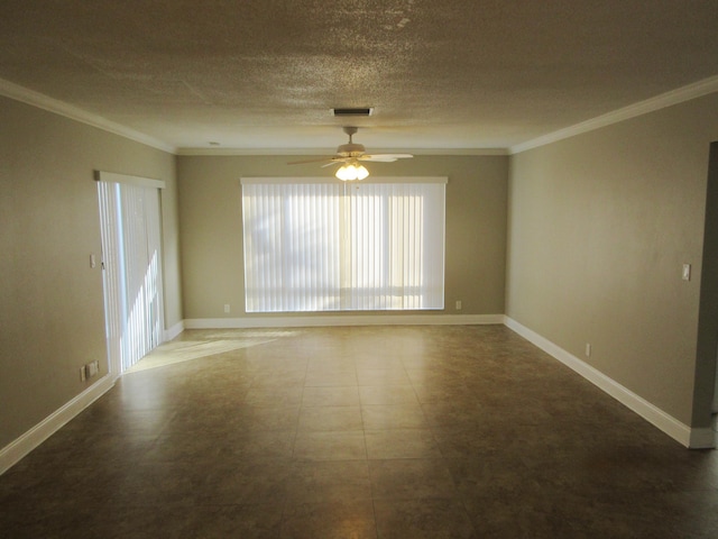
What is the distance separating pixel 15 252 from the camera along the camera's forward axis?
3.34 metres

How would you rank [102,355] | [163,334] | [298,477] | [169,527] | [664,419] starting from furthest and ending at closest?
[163,334] > [102,355] > [664,419] > [298,477] > [169,527]

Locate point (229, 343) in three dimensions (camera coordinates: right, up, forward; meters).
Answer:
(-1.70, -0.96, 6.38)

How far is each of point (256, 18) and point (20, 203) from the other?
242 cm

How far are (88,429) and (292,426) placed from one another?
5.30 feet

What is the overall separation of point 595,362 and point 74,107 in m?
5.22

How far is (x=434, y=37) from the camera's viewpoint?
2352mm

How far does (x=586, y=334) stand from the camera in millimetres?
4926

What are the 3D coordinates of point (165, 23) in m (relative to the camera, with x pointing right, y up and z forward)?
(-0.86, 1.10, 2.17)

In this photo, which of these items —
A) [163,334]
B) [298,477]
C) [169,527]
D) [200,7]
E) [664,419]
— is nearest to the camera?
[200,7]

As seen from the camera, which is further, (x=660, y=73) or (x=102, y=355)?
(x=102, y=355)

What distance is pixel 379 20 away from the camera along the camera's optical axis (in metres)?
2.14

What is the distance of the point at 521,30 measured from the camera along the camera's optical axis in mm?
2264

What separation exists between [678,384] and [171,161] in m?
6.23

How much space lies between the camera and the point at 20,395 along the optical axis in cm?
338

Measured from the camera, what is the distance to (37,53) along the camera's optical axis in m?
2.58

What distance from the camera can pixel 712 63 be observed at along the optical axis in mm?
2805

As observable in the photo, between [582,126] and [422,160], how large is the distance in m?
2.58

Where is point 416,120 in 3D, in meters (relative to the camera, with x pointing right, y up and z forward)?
(0.55, 1.42, 4.66)

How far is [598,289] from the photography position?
4.68 m

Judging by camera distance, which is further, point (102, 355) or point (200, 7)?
point (102, 355)

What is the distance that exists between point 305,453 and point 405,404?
117cm

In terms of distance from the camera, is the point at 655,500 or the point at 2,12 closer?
the point at 2,12
